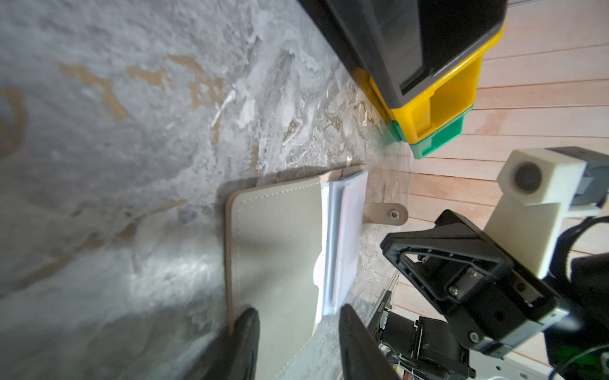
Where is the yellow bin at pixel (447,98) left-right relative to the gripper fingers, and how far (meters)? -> right 0.165m
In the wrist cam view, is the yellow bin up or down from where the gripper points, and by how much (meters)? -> up 0.073m
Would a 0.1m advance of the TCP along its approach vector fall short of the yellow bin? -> yep
